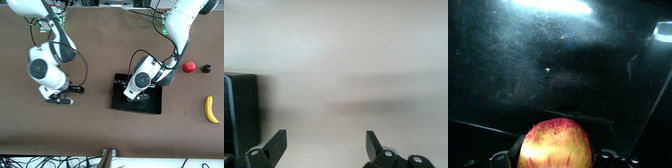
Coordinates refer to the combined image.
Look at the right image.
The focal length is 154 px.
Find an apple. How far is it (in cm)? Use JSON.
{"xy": [554, 145], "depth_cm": 12.1}
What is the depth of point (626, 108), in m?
0.21
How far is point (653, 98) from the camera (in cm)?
20.8
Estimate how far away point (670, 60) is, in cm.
18.9
